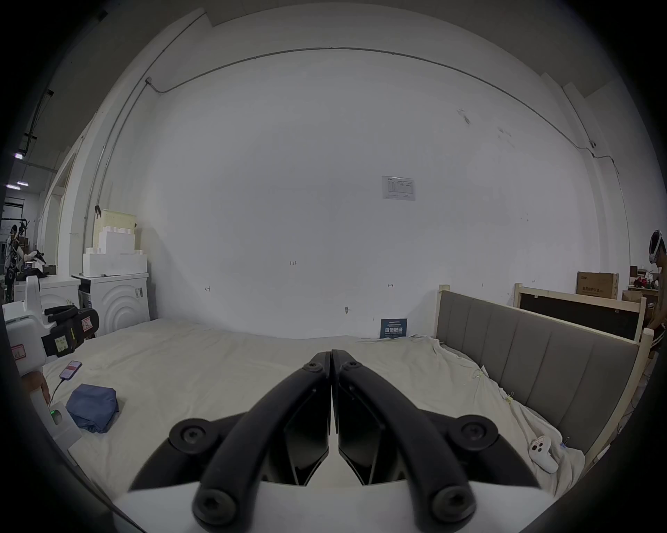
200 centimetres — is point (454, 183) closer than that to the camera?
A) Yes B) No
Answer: A) Yes
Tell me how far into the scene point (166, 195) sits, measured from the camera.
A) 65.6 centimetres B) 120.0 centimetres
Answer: B) 120.0 centimetres
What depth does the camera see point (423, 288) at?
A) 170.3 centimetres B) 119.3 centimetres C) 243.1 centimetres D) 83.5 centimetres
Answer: B) 119.3 centimetres
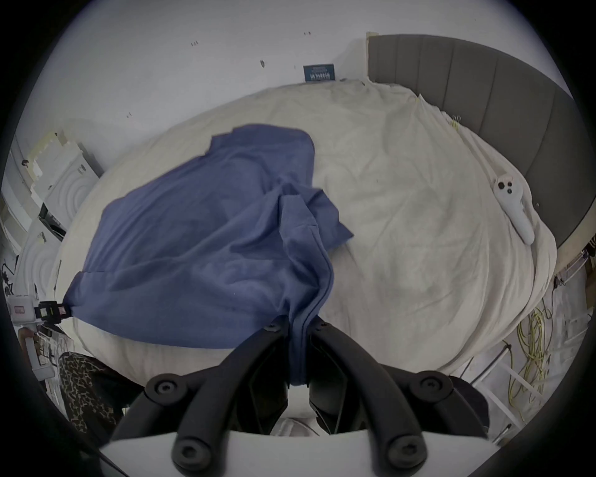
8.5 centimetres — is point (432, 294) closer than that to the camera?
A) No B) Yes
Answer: A) No
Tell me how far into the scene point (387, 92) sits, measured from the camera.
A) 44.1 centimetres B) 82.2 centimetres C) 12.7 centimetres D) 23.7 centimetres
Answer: A) 44.1 centimetres
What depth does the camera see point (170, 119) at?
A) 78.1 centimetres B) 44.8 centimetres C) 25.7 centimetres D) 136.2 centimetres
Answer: A) 78.1 centimetres
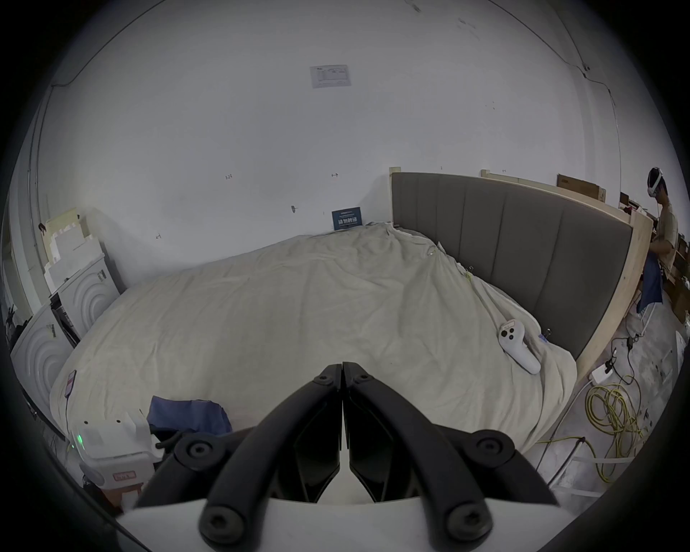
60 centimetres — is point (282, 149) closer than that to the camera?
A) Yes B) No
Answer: B) No
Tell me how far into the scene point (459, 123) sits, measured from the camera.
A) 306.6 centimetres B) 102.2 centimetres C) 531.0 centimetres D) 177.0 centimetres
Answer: B) 102.2 centimetres
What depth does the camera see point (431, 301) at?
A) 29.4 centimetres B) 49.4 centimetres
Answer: B) 49.4 centimetres
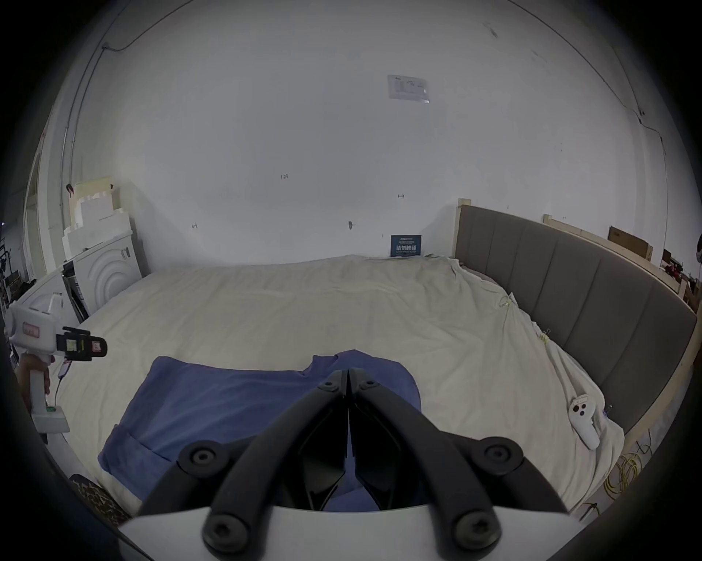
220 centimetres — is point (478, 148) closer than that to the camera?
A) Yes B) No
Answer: A) Yes
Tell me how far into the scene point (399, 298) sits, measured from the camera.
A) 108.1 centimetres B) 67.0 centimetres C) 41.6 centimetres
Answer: B) 67.0 centimetres
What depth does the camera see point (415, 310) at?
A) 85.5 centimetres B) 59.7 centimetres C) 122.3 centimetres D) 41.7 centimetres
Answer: B) 59.7 centimetres
